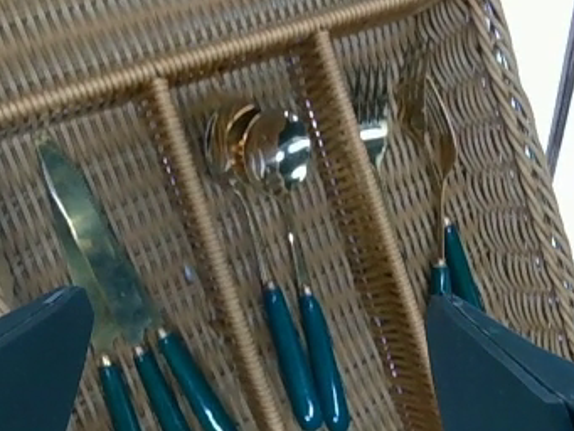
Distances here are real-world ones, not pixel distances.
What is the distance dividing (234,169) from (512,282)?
186 mm

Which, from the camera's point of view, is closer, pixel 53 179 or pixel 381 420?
pixel 53 179

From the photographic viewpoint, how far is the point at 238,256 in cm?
35.7

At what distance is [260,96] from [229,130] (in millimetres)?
32

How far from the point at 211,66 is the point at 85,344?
0.192 m

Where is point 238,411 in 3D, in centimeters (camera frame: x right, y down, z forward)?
(-2.7, 10.7, 35.7)

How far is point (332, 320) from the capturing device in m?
0.378

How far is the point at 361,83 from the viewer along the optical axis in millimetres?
380

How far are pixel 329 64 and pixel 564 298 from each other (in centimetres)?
18.9

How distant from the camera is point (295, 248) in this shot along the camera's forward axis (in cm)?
36.3

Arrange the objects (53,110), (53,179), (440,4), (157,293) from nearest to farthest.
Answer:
1. (53,110)
2. (53,179)
3. (157,293)
4. (440,4)

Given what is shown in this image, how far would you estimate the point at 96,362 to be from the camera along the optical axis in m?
0.328

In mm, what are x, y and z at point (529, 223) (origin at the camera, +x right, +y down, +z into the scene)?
(137, 4, 374)

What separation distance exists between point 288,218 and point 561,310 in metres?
0.164

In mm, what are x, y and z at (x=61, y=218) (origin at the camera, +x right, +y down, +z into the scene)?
(-109, 1, 318)

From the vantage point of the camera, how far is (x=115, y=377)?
0.323 m

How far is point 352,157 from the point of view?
1.095 feet

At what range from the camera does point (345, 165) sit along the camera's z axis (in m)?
0.346

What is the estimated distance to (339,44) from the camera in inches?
14.94

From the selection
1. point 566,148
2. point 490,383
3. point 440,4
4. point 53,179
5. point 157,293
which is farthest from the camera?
point 566,148

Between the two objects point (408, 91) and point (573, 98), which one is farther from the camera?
point (573, 98)

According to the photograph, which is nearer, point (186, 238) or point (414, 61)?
point (186, 238)

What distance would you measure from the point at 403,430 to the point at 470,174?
15.9cm
